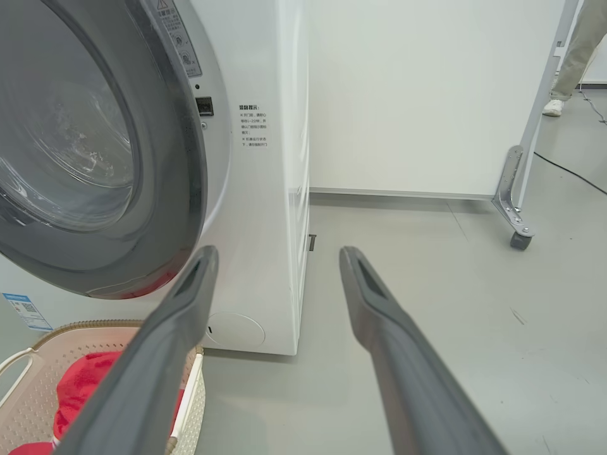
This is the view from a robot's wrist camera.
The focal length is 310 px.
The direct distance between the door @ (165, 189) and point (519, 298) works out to 26.6 inches.
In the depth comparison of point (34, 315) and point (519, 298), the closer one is point (34, 315).
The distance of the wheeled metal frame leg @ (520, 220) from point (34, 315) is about 41.6 inches.
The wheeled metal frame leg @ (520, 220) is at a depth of 31.5 inches.
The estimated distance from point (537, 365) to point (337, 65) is 28.5 inches.
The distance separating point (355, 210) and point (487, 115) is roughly 15.5 inches.
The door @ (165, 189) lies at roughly 10.5 inches from the camera.
